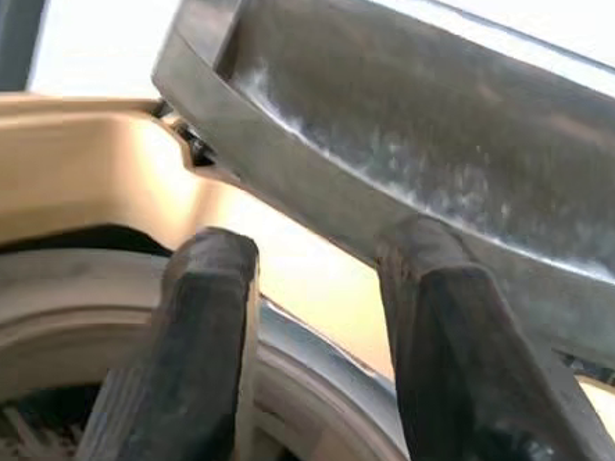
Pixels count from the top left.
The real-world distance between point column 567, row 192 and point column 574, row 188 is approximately 0.4cm.
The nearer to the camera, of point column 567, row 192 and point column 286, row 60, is point column 567, row 192.
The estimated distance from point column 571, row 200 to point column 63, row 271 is 33.1cm.
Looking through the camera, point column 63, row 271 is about 39.1cm away.
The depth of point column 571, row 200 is 32.6cm.
